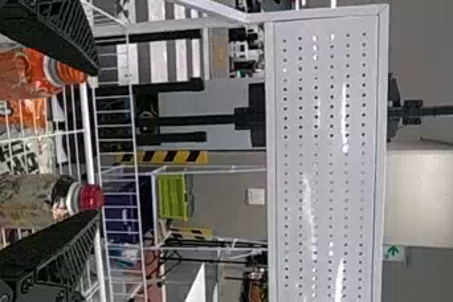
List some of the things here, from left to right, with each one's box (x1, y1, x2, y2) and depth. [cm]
1. green plastic crate: [158, 175, 192, 221]; 195.8 cm
2. white perforated metal panel: [266, 15, 387, 302]; 47.0 cm
3. green exit sign: [383, 245, 407, 261]; 283.6 cm

